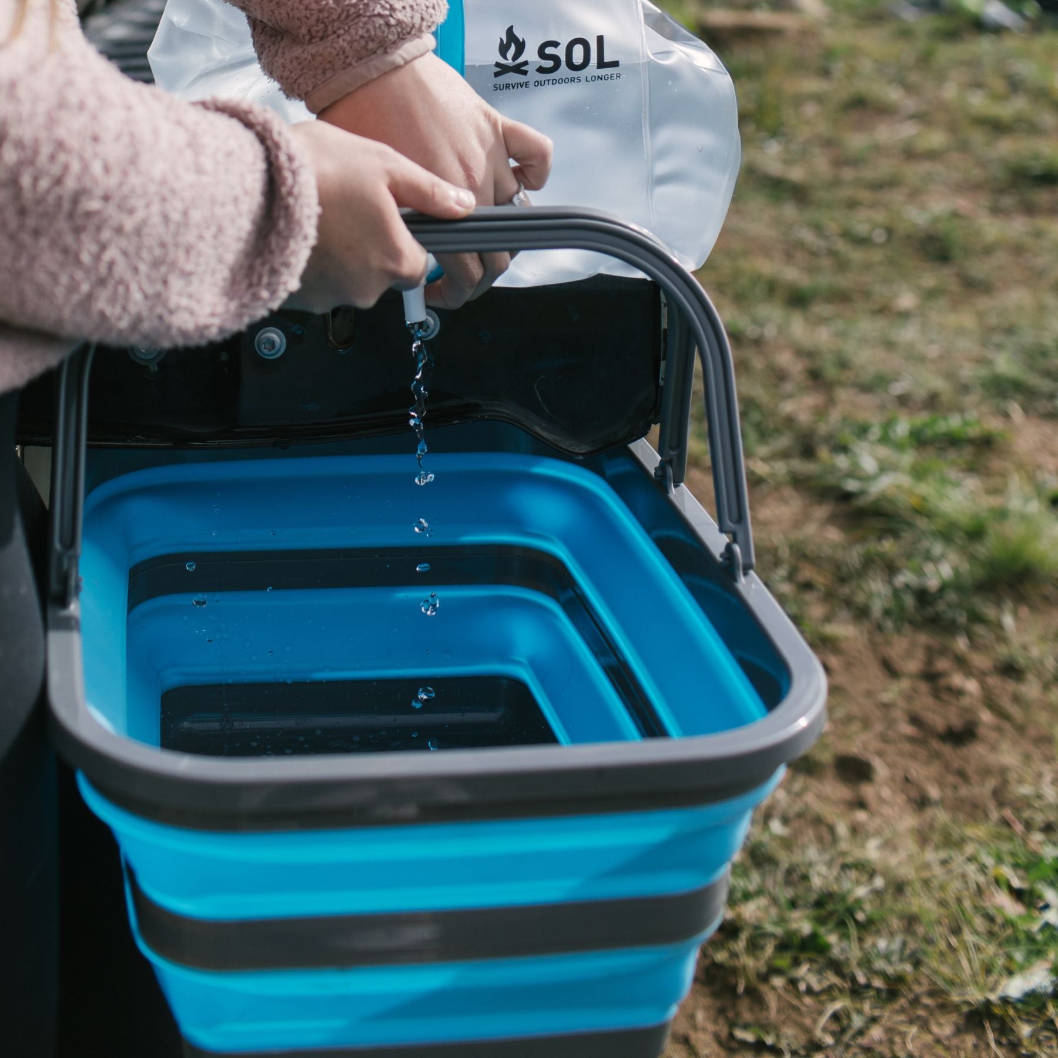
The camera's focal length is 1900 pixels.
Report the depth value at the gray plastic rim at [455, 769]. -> Roughly 0.621 meters from the viewpoint.
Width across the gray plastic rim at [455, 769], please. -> Approximately 0.234 meters.
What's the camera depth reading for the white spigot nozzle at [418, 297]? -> The camera is 0.759 meters from the white spigot nozzle at [418, 297].
